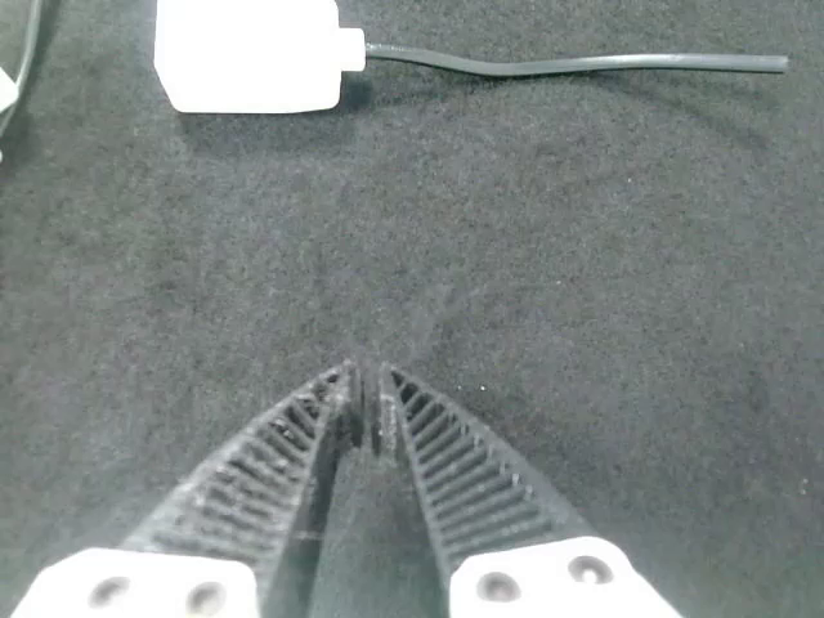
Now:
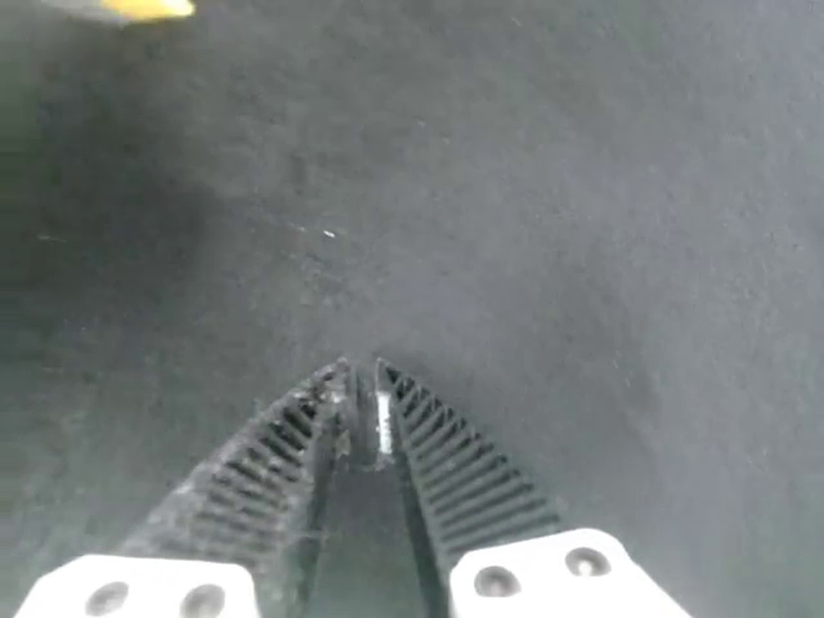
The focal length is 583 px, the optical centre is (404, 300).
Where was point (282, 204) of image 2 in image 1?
[426, 365]
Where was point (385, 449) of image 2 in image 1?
moved
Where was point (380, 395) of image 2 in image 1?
moved
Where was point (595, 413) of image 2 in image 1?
[775, 524]
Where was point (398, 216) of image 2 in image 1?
[529, 357]
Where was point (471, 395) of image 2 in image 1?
[635, 520]
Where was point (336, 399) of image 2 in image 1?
moved
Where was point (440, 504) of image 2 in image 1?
moved
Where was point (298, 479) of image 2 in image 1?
moved
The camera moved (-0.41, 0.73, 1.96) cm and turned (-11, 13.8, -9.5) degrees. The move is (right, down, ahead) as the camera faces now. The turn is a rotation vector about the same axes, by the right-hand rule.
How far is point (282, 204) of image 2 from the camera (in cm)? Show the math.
Match in image 1: (426, 365)
Lens distortion: small
Corrected for the turn = (426, 365) rotated by (11, -13.8, 9.5) degrees = (282, 244)
Parallax in y = 244 - 204 = 40 px
Pixels from centre = 244 - 300 = -56 px
Depth = (focal length * move down - pixels from centre * move ahead) / parallax = (583 * 0.73 - (-56) * 1.96) / 40 = (425.59 - (-109.76)) / 40 = 535.35 / 40 = 13.4 cm
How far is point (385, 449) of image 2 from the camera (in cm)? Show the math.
Match in image 1: it moved, so can't triangulate
Depth by eye ≈ 11.8 cm
